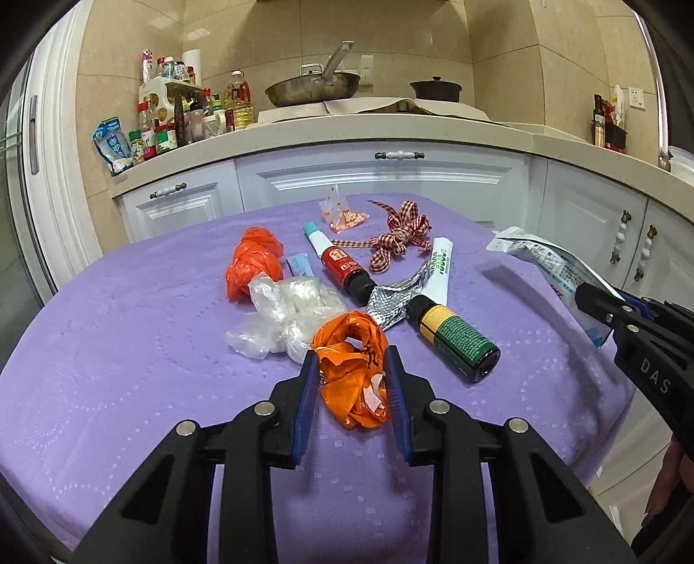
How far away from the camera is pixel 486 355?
0.408ft

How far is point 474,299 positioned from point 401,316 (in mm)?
67

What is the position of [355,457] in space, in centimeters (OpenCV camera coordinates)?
(0.2, 7.6, 10.5)

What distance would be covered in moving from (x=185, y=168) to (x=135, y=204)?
208 mm

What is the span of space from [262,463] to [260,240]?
0.20m

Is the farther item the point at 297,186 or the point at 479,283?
the point at 297,186

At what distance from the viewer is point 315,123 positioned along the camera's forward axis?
1.629 feet

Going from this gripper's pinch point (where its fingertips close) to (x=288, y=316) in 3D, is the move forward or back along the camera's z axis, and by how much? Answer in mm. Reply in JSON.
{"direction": "forward", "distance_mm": 23}

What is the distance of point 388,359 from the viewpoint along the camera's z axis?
0.11 metres

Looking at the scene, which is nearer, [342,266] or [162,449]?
[162,449]

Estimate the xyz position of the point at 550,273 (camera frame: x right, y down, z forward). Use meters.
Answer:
(0.142, -0.013, 0.150)

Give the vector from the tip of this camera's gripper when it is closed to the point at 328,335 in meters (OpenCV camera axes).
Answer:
(-0.011, -0.012, 0.003)

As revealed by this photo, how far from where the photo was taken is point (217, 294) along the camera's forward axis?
227 millimetres

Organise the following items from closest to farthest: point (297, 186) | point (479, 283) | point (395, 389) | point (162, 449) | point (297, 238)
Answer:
point (162, 449) < point (395, 389) < point (479, 283) < point (297, 238) < point (297, 186)

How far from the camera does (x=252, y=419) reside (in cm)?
7.1

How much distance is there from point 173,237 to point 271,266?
34.7cm

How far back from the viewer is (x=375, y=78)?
860 mm

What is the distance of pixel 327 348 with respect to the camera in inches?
5.07

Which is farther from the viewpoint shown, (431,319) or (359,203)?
(359,203)

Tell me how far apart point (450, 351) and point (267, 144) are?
1.883 feet

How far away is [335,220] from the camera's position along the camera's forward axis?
0.34m

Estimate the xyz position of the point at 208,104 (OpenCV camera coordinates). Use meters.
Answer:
(-0.463, -0.607, 0.612)

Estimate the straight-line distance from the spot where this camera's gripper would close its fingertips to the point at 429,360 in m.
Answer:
0.05

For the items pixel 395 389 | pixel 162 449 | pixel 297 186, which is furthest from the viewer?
pixel 297 186

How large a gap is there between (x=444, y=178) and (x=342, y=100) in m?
0.36

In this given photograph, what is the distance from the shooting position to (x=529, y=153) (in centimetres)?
55.1

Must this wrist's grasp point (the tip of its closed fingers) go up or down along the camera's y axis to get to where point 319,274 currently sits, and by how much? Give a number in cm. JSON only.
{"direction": "up", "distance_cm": 5.0}
